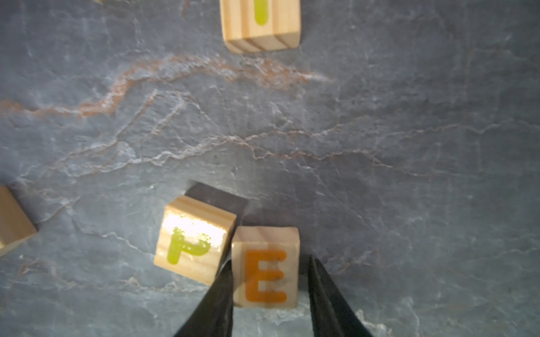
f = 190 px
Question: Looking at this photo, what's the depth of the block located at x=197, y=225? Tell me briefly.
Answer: Looks like 3 inches.

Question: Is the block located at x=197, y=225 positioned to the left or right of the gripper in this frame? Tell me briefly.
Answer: Should be left.

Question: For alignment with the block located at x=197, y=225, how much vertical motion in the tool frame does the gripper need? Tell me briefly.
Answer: About 1 inch up.

